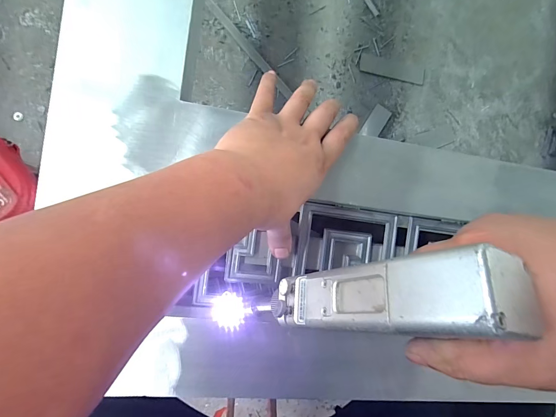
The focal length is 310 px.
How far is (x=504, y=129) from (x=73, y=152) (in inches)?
43.59

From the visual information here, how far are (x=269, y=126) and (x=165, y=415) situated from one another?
345 mm

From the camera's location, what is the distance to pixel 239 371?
10.95 inches

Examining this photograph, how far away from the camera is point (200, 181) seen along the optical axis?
17.0 centimetres

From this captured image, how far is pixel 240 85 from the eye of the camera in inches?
30.57

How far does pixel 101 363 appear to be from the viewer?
11.4cm

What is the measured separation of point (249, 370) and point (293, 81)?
0.715 meters

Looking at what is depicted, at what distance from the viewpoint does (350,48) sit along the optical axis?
0.833m

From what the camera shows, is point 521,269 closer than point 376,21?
Yes

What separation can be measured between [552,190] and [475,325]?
0.339 metres

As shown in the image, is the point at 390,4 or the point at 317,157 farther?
the point at 390,4

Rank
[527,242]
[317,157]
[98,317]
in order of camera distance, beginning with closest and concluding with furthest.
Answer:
[98,317] → [527,242] → [317,157]

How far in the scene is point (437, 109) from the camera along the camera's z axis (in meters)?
0.884

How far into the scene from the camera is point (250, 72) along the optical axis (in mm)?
782

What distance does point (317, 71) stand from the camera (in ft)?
2.668

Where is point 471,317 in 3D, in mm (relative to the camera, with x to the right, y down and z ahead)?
(67, 38, 106)

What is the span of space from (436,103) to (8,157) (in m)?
0.966

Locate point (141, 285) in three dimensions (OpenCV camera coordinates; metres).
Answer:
(-0.058, 0.033, 0.131)

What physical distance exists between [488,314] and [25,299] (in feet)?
0.496

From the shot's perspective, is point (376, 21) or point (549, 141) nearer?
point (376, 21)

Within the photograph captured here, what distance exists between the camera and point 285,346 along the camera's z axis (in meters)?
0.286

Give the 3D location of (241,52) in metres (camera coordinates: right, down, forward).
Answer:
(-0.093, -0.400, 0.779)

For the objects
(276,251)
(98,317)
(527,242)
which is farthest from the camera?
(276,251)
